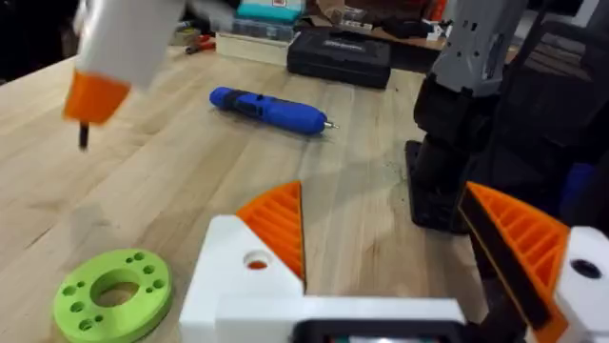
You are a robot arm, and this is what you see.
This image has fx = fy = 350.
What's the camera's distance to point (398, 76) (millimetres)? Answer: 853
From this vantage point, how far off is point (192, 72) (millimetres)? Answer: 737
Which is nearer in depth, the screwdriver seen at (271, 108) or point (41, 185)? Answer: point (41, 185)
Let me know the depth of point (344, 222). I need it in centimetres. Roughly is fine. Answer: 41
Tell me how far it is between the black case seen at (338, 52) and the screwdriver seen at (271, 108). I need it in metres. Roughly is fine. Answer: 0.31
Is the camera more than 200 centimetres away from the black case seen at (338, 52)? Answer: No
